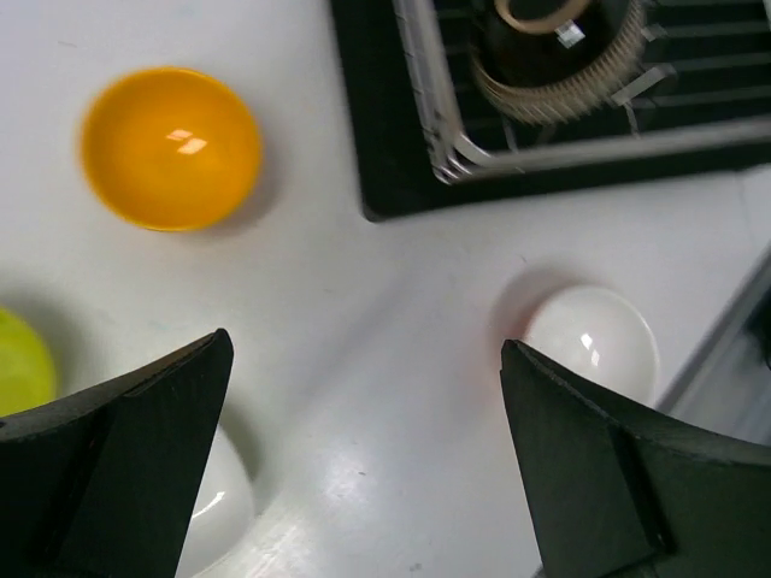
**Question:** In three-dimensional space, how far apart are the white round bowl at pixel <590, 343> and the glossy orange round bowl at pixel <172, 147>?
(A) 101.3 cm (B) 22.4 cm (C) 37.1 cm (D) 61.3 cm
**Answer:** C

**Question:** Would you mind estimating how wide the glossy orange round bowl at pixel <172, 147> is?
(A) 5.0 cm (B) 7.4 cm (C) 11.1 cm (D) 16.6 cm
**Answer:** C

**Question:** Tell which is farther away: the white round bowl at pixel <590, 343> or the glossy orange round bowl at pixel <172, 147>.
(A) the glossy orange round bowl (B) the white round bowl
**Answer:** B

